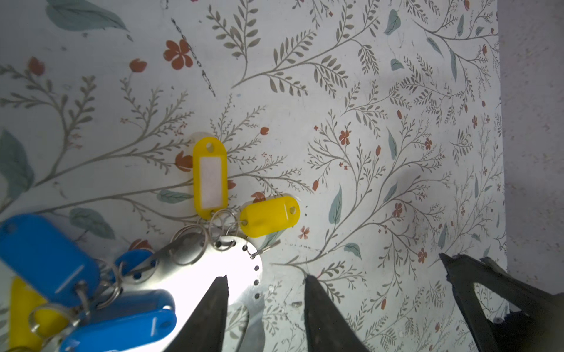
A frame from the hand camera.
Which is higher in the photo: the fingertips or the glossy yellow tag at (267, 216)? the glossy yellow tag at (267, 216)
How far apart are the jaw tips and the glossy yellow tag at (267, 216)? roughly 2.0 in
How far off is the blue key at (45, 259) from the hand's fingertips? roughly 3.9 in
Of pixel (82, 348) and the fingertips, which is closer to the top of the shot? the fingertips
